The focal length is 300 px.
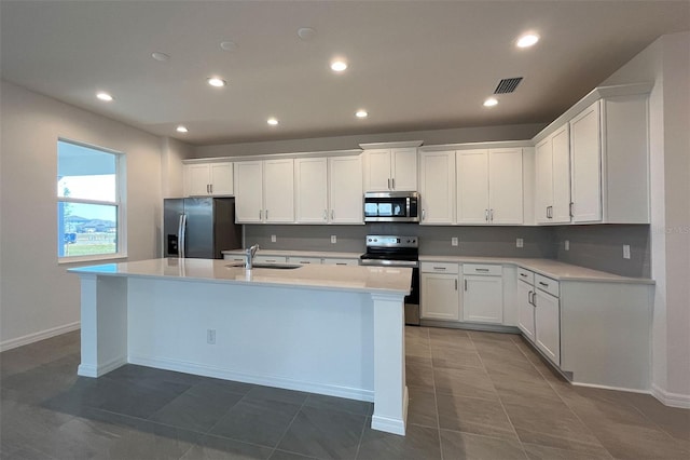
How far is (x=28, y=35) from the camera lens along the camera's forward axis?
2354 mm

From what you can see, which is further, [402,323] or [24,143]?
[24,143]

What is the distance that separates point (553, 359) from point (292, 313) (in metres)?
2.36

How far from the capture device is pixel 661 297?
7.45ft

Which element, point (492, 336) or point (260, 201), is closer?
point (492, 336)

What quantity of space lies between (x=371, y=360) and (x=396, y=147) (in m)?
3.01

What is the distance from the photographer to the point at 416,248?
179 inches

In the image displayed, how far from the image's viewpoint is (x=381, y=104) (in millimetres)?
3607

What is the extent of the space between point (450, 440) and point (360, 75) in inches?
119

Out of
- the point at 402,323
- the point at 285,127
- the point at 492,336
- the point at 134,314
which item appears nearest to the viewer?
the point at 402,323

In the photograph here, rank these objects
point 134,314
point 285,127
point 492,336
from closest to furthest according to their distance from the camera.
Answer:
point 134,314, point 492,336, point 285,127

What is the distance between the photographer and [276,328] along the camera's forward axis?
97.3 inches

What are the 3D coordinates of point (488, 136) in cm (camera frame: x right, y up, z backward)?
(209, 135, -439)

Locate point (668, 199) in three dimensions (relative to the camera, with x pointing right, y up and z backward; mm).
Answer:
(2392, 227, -2236)

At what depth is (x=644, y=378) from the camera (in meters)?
2.38

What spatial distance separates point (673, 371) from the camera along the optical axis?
2.22 m

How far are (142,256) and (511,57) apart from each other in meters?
5.40

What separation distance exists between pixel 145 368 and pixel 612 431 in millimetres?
3647

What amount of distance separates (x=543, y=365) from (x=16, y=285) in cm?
546

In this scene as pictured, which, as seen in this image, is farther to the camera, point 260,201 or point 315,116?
point 260,201

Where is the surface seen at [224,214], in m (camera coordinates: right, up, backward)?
(-1.93, 0.25, -4.86)

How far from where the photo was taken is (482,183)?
4.06 meters

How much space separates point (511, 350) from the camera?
3230 millimetres
